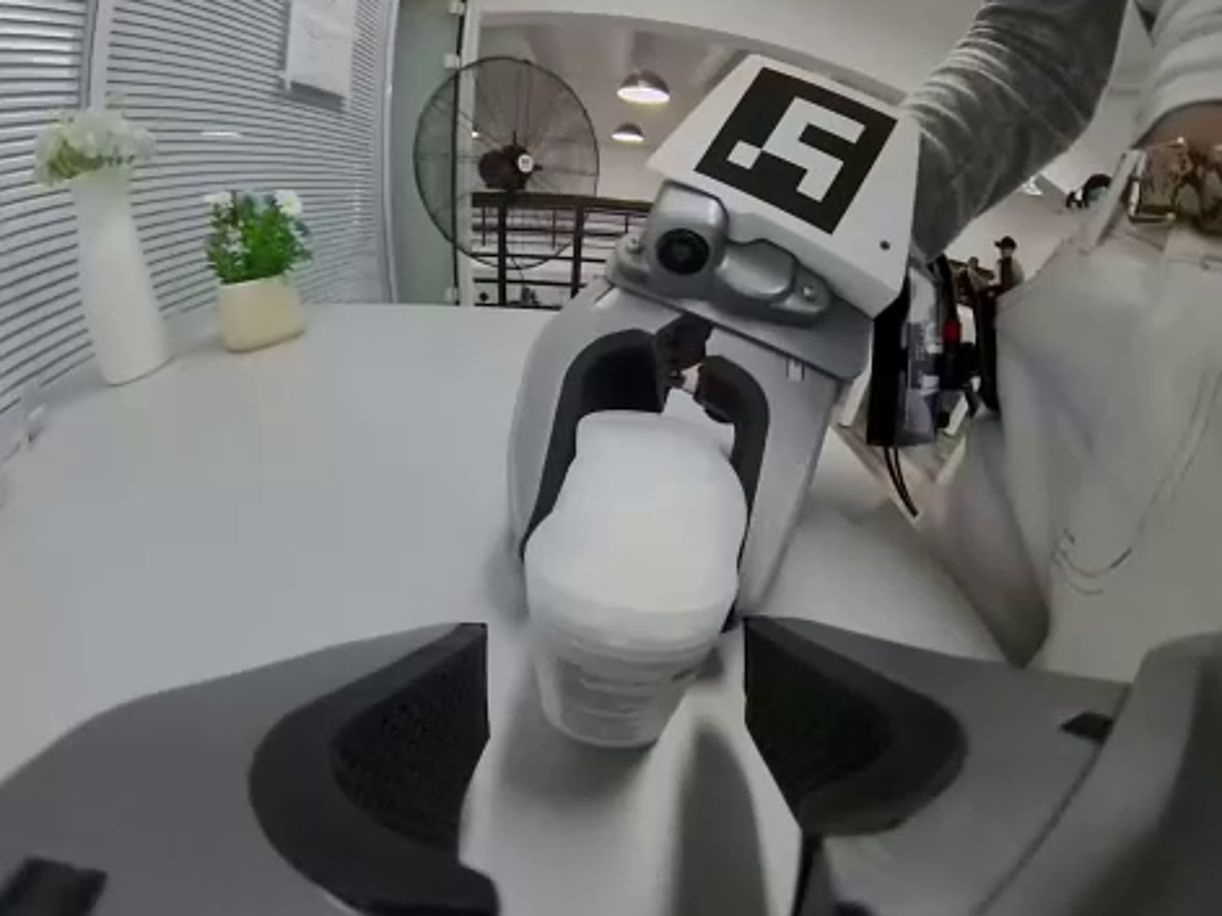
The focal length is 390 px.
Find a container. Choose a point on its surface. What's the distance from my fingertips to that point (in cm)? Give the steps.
Where the fingertips would meet: pixel (644, 604), depth: about 11.0 cm
Container: pixel (629, 564), depth: about 7.8 cm
Forward = object depth - fingertip depth = 7.8 - 11.0 = -3.2 cm
Right of the fingertips: about -0.6 cm
Down from the fingertips: about -2.4 cm
Total distance = sqrt(forward^2 + right^2 + down^2) = sqrt((-3.2)^2 + (-0.6)^2 + (-2.4)^2) = 4.0 cm
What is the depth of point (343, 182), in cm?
102.7
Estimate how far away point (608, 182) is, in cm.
315.1
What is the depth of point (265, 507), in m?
0.17
